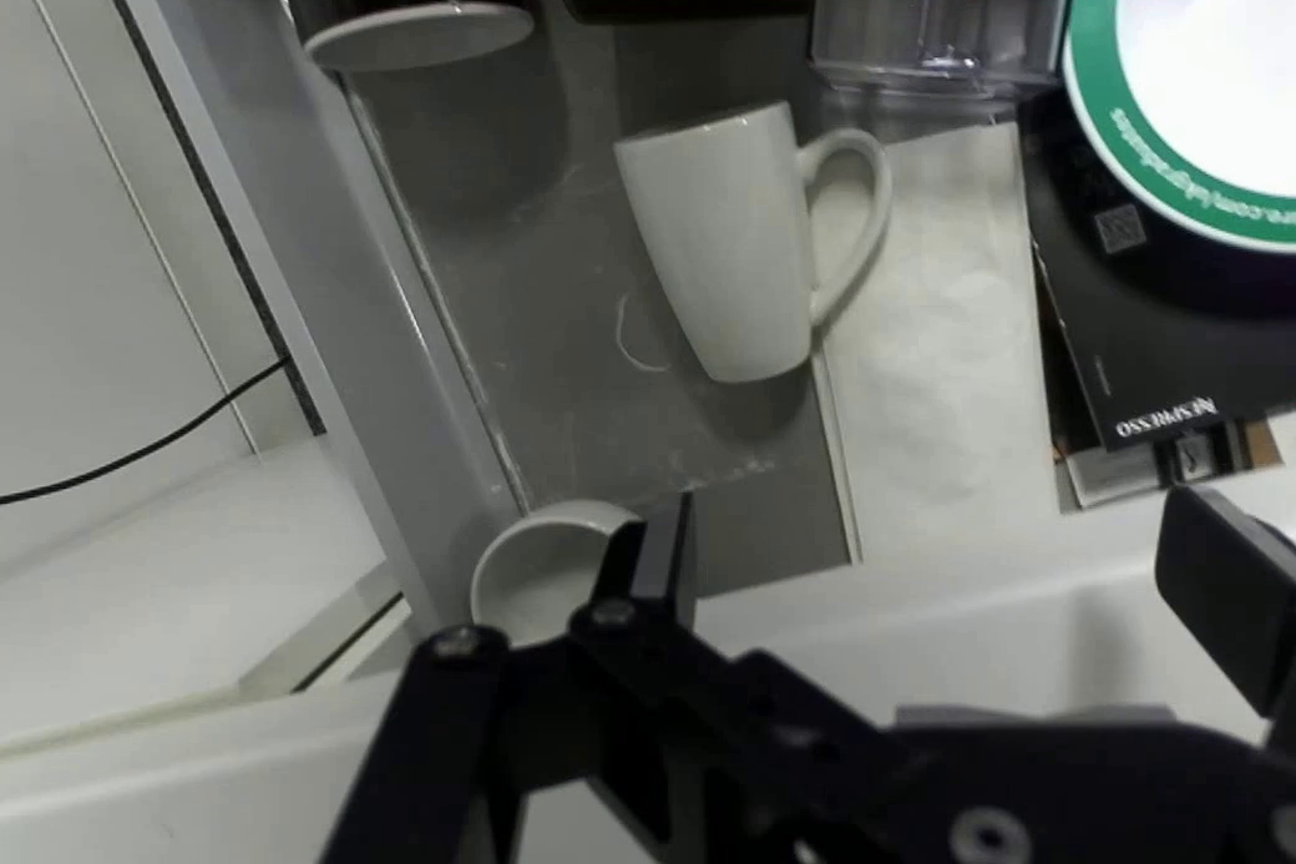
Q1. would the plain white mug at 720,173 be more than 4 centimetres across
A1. Yes

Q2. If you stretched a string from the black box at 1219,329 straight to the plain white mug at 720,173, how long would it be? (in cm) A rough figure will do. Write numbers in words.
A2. Twenty-one centimetres

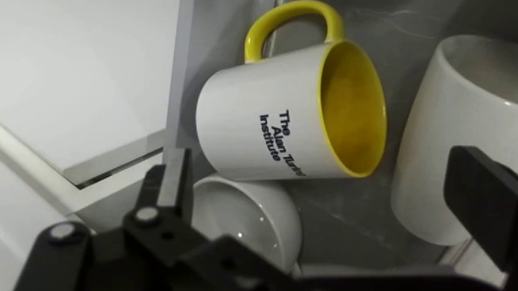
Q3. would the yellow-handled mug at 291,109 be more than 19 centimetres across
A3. No

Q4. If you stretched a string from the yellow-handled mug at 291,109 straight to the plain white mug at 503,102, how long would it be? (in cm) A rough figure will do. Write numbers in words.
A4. Ten centimetres

